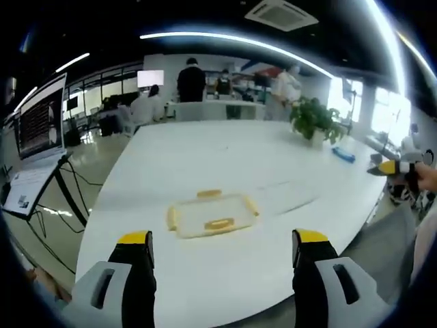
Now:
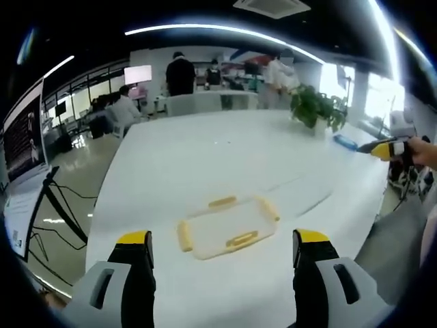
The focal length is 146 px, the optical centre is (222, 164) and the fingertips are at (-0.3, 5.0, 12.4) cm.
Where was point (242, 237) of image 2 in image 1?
[219, 222]
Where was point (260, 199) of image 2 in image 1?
[243, 196]
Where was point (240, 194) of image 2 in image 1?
[227, 189]
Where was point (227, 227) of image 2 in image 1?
[209, 215]
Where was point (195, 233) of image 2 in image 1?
[181, 217]
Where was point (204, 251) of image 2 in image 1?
[187, 232]
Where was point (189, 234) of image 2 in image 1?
[176, 216]
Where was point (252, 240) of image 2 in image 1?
[230, 228]
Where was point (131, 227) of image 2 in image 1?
[129, 212]
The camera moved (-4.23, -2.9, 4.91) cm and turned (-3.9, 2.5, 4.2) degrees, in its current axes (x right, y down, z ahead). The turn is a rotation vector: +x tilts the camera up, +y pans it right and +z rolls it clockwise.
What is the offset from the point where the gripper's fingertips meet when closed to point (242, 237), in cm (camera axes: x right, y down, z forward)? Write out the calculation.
In image 1: (219, 222)
Lens distortion: too large to triangulate
Depth ≈ 21.8 cm
Right of the camera ≈ 3.3 cm
Down from the camera ≈ 12.2 cm
Offset = (right, down, depth) - fingertips = (3.3, 12.2, 21.8) - (-0.3, 5.0, 12.4) = (3.6, 7.2, 9.4) cm
Between the fingers? no
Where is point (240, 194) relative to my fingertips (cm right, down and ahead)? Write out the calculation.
In image 1: (227, 189)
Lens distortion: small
With the camera's turn undone = (227, 189) rotated by (3.9, -2.5, -4.2) degrees = (222, 179)
Parallax in x = 222 - 240 = -18 px
Pixels from centre = 222 - 222 = 0 px
Depth = (focal length · move right - pixels from centre · move ahead) / parallax = (146 · (-4.23) - 0 · 4.91) / (-18) = (-617.58 - 0) / (-18) = -617.58 / (-18) = 34.3 cm
Right of the camera ≈ 4.3 cm
Down from the camera ≈ 7.3 cm
Offset = (right, down, depth) - fingertips = (4.3, 7.3, 34.3) - (-0.3, 5.0, 12.4) = (4.6, 2.3, 21.9) cm
Between the fingers? no
